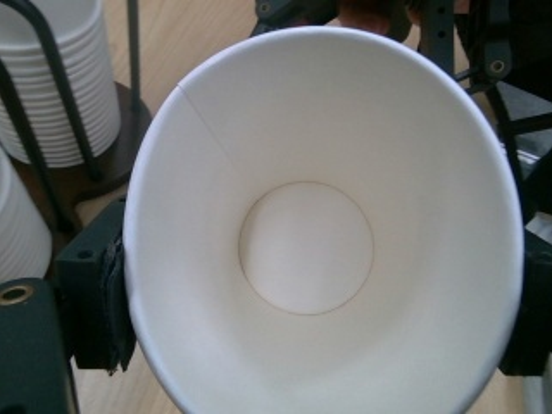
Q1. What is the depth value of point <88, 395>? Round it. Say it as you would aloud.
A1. Eighteen centimetres.

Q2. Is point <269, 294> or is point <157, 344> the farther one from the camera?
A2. Point <269, 294>.

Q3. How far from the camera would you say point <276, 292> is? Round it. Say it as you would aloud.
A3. Twelve centimetres.

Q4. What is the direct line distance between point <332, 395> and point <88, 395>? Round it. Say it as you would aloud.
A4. Fifteen centimetres.

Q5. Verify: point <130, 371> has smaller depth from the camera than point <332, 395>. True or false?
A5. False.

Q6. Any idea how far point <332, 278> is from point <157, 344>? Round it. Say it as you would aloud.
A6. Six centimetres.

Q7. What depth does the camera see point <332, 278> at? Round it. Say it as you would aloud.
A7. Twelve centimetres.

